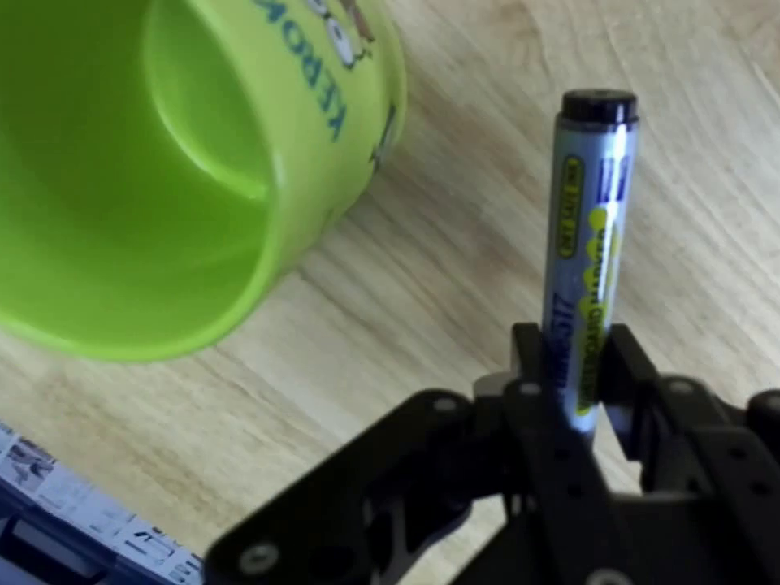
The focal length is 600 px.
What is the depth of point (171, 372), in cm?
24.8
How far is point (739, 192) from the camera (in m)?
0.181
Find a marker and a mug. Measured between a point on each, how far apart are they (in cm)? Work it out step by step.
Marker: pixel (590, 235), depth ≈ 14.0 cm
Mug: pixel (313, 153), depth ≈ 10.5 cm
Offset across the image ≈ 5.7 cm
Depth offset = 14.0 - 10.5 = 3.5 cm
Straight-line distance = √(offset across the image² + depth offset²) = √(5.7² + 3.5²) = 6.7 cm
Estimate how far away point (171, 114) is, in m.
0.181
